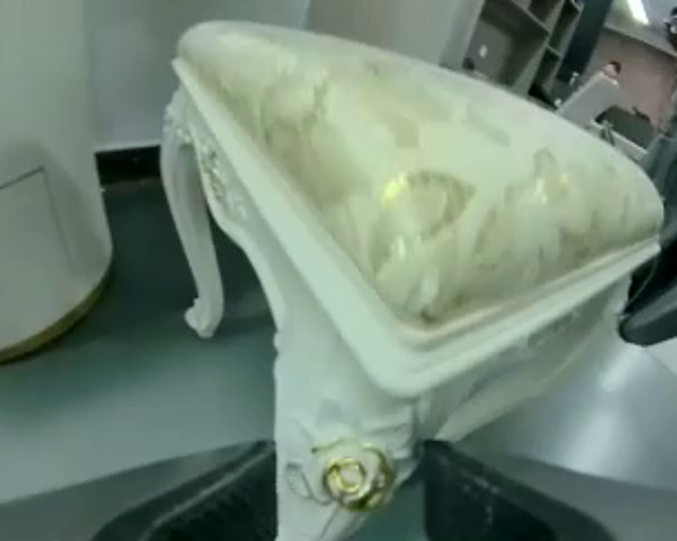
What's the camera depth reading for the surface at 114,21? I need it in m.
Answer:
about 0.58 metres
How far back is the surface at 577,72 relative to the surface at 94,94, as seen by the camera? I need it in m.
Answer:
about 1.03 metres
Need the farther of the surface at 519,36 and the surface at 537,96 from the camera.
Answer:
the surface at 537,96
